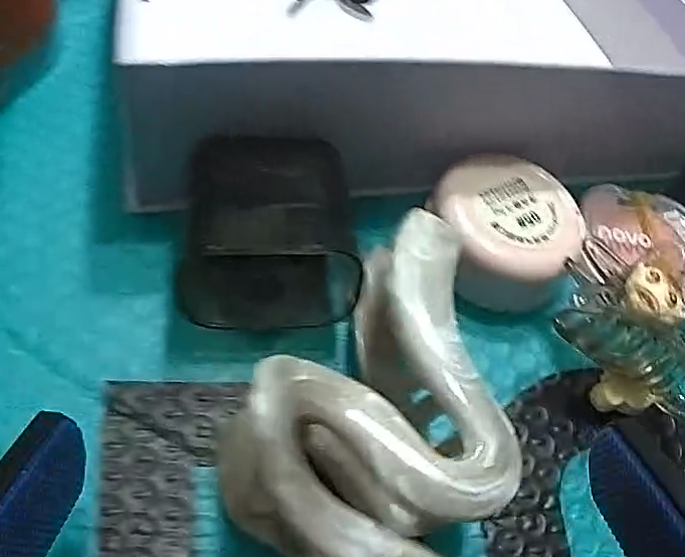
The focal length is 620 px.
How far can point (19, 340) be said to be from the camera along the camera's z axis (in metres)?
0.155

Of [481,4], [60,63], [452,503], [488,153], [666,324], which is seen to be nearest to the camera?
[452,503]

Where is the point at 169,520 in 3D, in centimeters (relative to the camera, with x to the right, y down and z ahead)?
(-4.1, 5.9, 13.7)

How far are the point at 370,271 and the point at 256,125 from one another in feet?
0.166

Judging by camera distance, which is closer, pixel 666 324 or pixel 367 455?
pixel 367 455

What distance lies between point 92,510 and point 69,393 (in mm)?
32

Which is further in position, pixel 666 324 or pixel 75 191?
pixel 75 191

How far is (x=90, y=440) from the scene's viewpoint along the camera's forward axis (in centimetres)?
14.4

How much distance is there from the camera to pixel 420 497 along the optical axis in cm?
11.8

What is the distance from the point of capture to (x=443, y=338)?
0.138 m

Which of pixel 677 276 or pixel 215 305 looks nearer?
pixel 215 305

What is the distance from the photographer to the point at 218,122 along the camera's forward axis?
0.159 meters

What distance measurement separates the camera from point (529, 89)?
171 mm

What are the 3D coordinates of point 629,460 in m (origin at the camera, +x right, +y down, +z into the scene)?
(0.049, 0.032, 0.095)

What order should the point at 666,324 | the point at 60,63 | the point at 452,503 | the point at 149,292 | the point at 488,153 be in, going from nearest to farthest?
the point at 452,503 → the point at 666,324 → the point at 149,292 → the point at 488,153 → the point at 60,63

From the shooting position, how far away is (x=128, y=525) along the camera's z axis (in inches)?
5.27

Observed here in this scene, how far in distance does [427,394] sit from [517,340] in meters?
0.049

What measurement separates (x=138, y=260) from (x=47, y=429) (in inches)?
3.22

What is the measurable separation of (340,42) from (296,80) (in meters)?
0.099

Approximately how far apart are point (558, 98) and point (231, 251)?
0.366ft

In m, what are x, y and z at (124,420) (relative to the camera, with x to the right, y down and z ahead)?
(-0.056, 0.037, 0.148)

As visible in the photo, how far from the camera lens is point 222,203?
5.82 inches

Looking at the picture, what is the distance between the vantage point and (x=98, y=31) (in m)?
0.229
